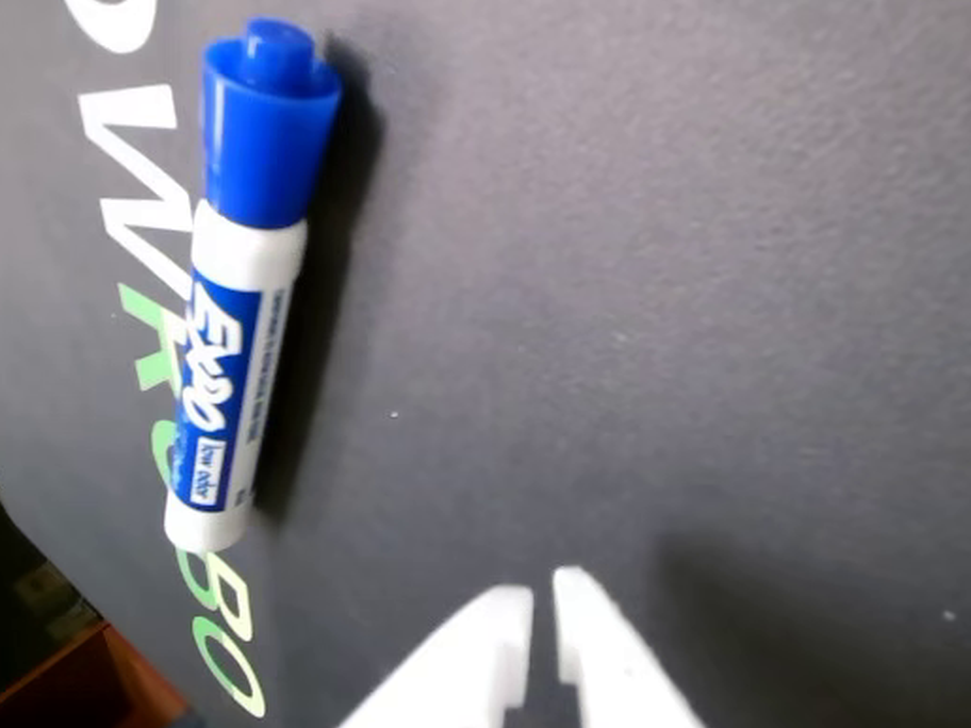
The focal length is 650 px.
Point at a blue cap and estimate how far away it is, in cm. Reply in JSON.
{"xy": [268, 106], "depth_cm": 8.7}
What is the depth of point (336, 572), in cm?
15.6
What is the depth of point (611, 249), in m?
0.083
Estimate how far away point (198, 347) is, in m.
0.115
